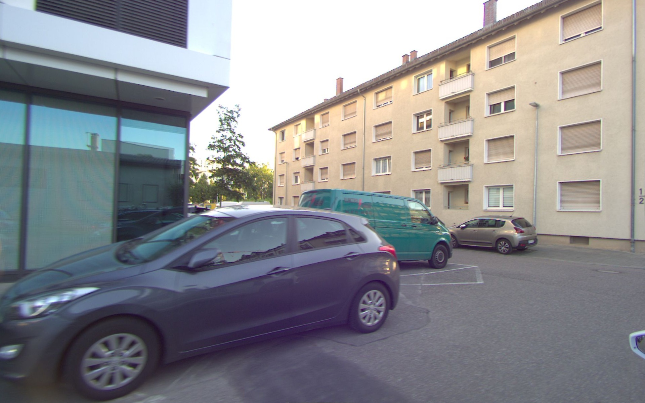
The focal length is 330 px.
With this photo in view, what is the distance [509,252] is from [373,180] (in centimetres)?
1430

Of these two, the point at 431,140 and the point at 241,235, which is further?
the point at 431,140

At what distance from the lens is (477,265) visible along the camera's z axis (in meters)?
9.97

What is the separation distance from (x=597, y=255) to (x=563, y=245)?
109 inches

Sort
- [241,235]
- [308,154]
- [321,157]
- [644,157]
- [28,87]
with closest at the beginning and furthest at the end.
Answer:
[241,235], [28,87], [644,157], [321,157], [308,154]

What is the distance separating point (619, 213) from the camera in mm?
14931

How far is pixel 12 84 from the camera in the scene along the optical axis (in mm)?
5612

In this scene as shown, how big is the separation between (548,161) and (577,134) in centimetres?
171

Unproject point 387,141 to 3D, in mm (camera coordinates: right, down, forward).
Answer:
(5100, -4839, 26895)

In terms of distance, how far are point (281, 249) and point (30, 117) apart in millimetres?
5497

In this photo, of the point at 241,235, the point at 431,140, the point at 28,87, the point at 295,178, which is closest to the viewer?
the point at 241,235

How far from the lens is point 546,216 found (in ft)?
56.7

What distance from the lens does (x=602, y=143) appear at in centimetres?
1549

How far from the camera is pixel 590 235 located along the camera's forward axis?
15.8 meters

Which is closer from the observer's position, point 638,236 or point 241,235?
point 241,235

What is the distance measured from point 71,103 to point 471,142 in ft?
66.7

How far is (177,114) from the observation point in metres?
6.95

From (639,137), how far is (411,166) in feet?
41.9

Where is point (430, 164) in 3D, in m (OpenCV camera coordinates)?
(7.45, -2.68, 23.28)

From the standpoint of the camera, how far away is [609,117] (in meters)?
15.3

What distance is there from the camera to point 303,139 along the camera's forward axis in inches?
1468

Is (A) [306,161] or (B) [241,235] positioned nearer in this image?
(B) [241,235]

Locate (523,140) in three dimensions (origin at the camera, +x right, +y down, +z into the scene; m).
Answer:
(11.01, -3.36, 18.31)
